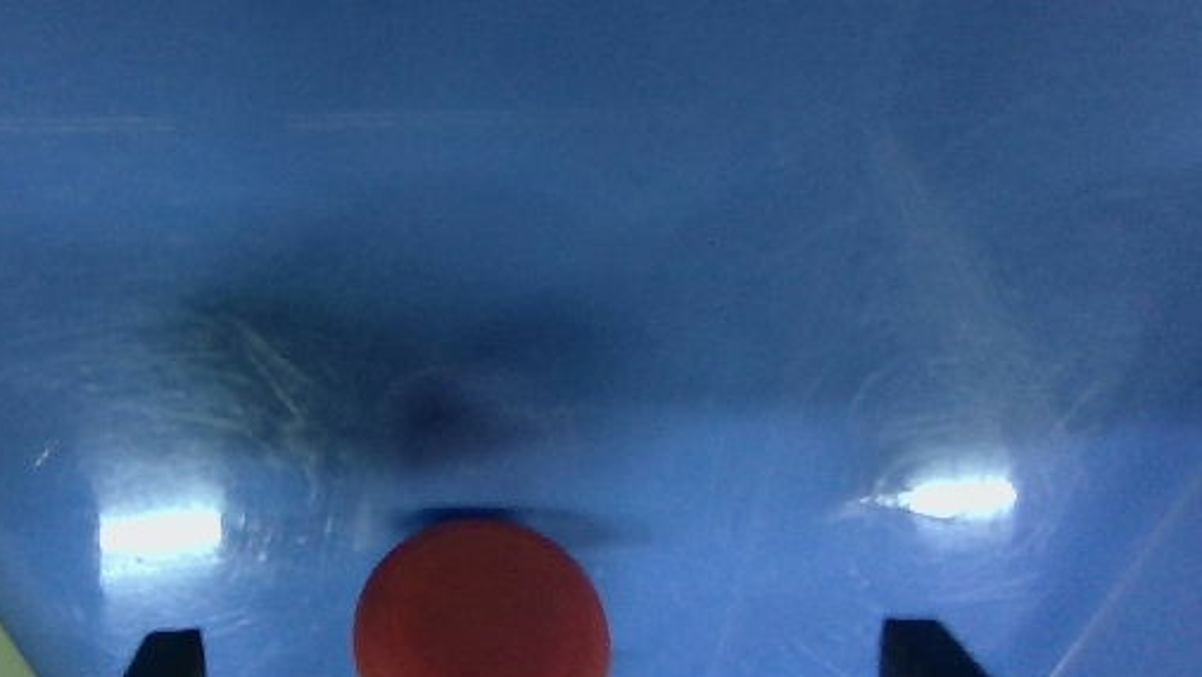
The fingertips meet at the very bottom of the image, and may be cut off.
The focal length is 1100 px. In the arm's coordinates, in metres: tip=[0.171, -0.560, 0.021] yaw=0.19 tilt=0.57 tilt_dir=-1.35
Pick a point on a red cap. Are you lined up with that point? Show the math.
Red cap: at (481, 637)
Going straight down, the gripper lands at: (533, 645)
Error right in the image ≈ -0.007 m
Error up in the image ≈ 0.001 m
Image right, in the arm's axes = (cos(yaw), sin(yaw)) = (cos(0.19), sin(0.19)) = (0.982, 0.189)
Image up, in the arm's axes = (-sin(yaw), cos(yaw)) = (-0.189, 0.982)
Move = error right · image right + error up · image up = -0.007 · (0.982, 0.189) + 0.001 · (-0.189, 0.982) = (-0.007, 0.000) m
New position = tip + move = (0.171, -0.560) + (-0.007, 0.000) = (0.164, -0.560) m
Distance to move = √((-0.007)² + 0.000²) = 0.007 m
Lined up (within 0.02 m)? 0.007 < 0.02, so yes
